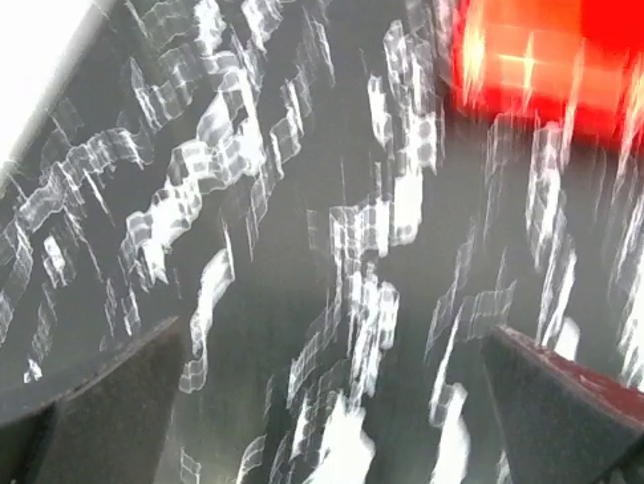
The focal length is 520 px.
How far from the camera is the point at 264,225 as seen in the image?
0.304 meters

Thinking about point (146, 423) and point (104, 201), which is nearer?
point (146, 423)

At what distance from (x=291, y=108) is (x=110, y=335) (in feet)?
0.583

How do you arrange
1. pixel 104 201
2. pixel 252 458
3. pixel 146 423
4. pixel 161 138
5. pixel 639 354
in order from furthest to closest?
pixel 161 138
pixel 104 201
pixel 639 354
pixel 252 458
pixel 146 423

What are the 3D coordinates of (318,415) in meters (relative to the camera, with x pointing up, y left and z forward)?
(-0.087, 0.002, 0.257)

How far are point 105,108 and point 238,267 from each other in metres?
0.144

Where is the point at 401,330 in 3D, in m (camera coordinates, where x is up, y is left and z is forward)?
(-0.048, -0.043, 0.277)

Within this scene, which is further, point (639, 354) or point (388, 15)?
point (388, 15)

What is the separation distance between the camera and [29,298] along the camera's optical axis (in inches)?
11.10

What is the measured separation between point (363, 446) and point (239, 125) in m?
0.207

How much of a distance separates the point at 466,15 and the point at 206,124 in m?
0.172

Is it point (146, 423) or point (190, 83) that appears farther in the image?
point (190, 83)

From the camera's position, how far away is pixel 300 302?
283 millimetres

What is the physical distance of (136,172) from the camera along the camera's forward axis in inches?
12.55

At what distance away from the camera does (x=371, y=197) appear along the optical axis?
314 mm

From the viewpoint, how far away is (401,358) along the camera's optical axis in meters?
0.270

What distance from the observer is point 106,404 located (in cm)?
9.7

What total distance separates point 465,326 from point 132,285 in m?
0.184

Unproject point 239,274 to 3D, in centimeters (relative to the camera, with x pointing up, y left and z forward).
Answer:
(-1.8, 4.6, 29.0)

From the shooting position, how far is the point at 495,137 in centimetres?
33.5

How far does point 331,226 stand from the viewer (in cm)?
30.4

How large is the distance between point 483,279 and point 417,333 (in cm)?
5.1

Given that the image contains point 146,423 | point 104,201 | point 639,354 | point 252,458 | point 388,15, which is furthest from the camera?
point 388,15
